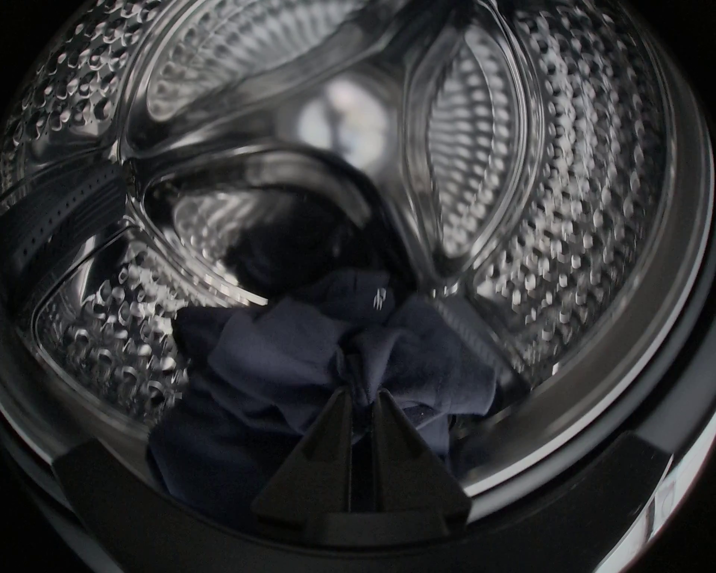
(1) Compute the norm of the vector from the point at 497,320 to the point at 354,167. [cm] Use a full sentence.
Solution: The direct distance between the point at 497,320 and the point at 354,167 works out to 25.5 centimeters.
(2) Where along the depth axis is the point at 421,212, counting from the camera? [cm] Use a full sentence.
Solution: In this image, the depth of the point at 421,212 is roughly 20.2 centimeters.
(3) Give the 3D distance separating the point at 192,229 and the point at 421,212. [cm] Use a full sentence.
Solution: The point at 421,212 lies at a distance from the point at 192,229 of about 26.6 centimeters.
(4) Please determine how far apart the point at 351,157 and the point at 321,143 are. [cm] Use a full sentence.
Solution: The point at 351,157 and the point at 321,143 sit about 2.9 centimeters from each other.
